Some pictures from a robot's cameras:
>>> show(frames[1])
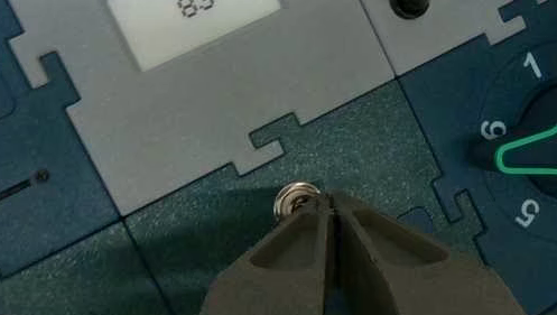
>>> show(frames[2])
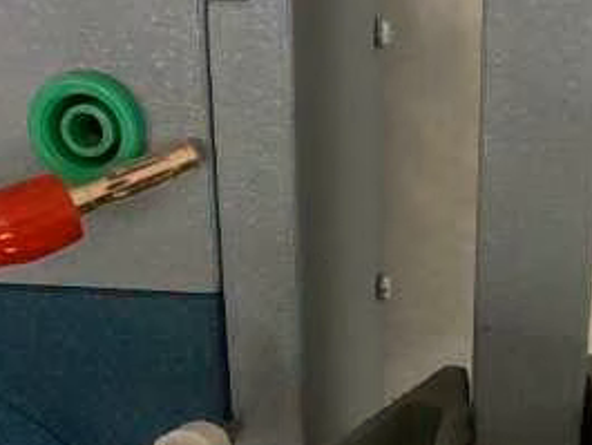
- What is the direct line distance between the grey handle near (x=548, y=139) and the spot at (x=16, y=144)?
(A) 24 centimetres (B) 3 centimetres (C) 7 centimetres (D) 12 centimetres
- C
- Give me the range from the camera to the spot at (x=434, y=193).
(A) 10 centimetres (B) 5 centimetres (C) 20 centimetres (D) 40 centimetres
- C
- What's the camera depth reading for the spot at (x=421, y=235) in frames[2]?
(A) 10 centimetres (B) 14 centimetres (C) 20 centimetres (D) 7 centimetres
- C
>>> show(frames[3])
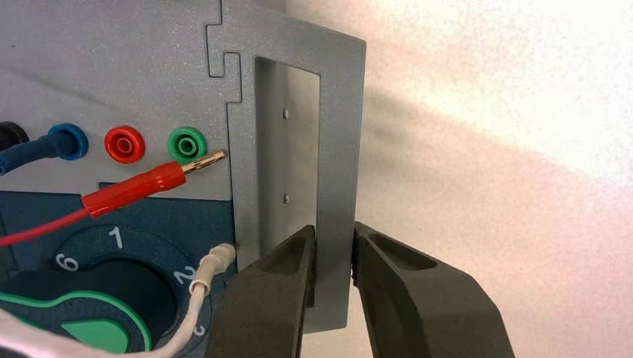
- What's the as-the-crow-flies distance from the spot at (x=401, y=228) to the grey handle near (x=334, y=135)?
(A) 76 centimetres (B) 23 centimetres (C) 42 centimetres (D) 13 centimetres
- D
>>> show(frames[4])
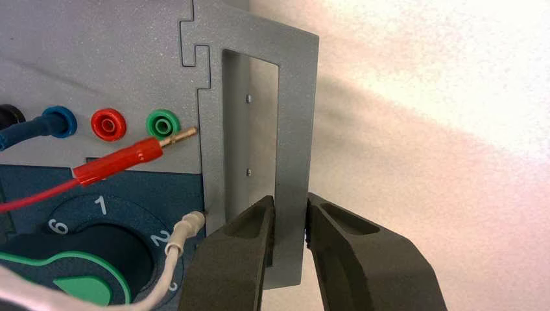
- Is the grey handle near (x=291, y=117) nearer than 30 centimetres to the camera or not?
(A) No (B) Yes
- B
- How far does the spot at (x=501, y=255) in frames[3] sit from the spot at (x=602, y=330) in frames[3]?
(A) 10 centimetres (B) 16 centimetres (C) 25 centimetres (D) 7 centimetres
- A
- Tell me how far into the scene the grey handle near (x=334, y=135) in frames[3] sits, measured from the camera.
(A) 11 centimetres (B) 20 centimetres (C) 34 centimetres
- A
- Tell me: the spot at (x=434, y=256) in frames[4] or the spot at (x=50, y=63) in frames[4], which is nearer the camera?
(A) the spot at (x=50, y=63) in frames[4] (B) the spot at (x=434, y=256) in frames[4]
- A
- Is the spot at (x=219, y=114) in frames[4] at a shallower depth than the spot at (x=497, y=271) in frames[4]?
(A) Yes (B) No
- A
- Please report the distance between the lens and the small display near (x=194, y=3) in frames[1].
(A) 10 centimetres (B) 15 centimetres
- B
